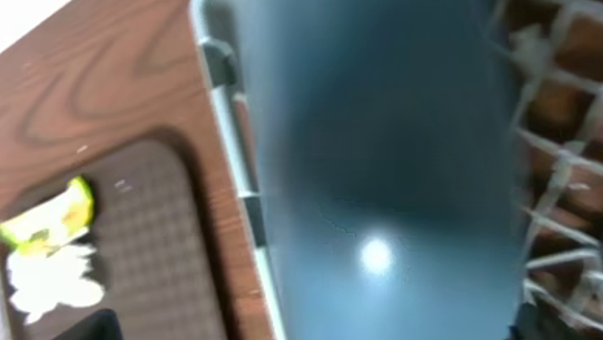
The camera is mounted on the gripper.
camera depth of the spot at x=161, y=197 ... 17.5 in
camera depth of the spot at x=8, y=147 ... 22.4 in
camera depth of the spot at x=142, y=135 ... 18.1 in
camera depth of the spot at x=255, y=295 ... 15.7 in
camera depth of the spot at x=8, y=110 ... 22.4 in
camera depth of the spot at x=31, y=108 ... 21.5 in
